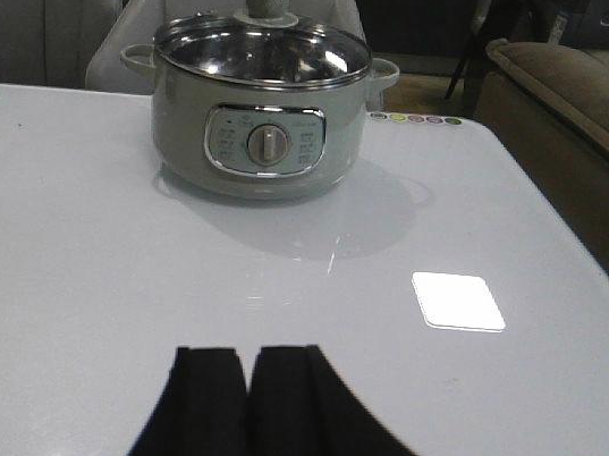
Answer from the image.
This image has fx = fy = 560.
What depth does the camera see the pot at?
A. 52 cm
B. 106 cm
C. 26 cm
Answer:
A
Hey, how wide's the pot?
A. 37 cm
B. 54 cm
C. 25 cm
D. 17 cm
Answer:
C
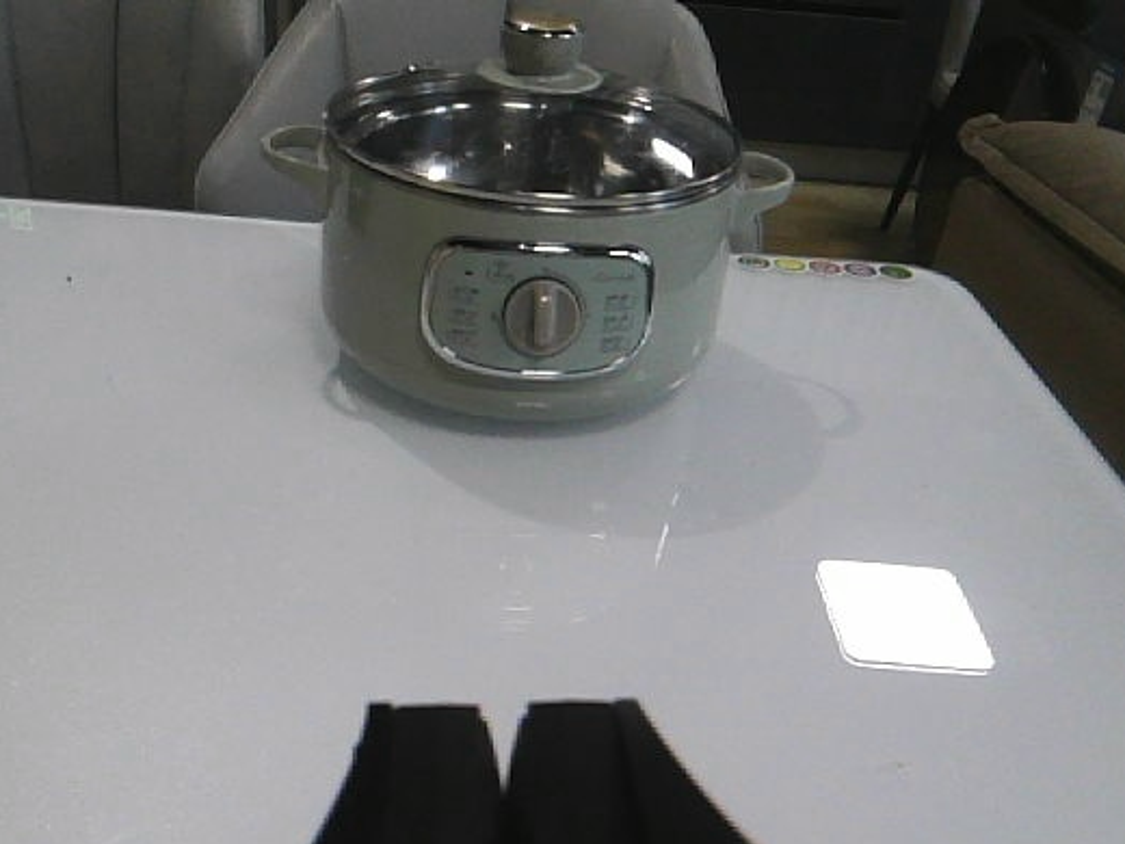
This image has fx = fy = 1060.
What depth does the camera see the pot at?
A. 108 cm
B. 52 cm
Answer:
B
